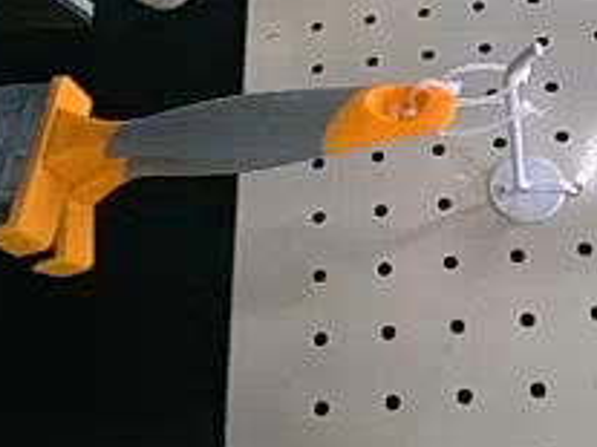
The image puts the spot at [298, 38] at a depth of 34.5 cm.
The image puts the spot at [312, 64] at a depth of 33.4 cm.
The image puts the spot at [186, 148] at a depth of 21.9 cm.
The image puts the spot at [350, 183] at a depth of 29.6 cm.
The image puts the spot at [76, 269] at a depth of 25.0 cm.
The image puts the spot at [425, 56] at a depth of 32.3 cm.
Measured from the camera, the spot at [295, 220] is 29.5 cm away.
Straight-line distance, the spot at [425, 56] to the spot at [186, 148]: 15.9 cm.
